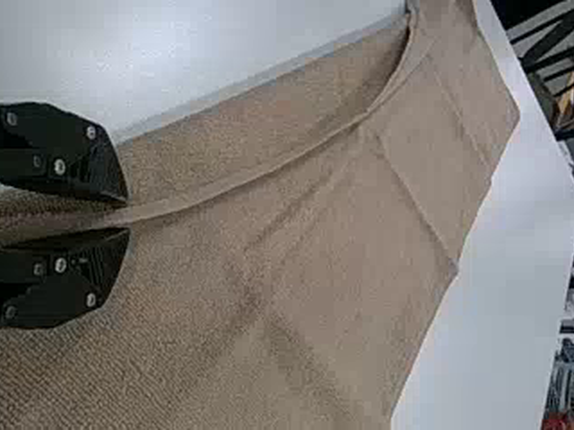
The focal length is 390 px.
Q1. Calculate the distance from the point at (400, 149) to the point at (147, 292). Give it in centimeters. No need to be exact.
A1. roughly 30 centimeters

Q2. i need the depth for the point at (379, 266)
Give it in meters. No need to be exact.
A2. 0.34 meters from the camera.

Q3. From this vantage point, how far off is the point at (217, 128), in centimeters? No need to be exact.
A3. The depth is 26 centimeters.

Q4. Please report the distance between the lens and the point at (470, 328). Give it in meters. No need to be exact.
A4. It's roughly 0.41 meters from the lens.

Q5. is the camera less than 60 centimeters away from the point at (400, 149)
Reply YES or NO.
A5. YES

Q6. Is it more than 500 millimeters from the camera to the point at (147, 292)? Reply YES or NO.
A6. NO

